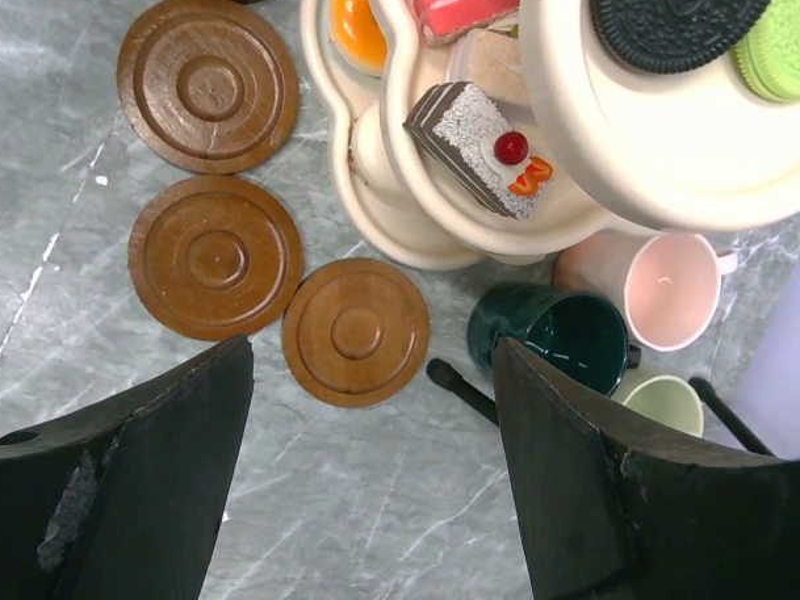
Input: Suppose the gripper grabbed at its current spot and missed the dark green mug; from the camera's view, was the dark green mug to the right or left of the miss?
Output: right
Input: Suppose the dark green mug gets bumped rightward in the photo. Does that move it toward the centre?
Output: no
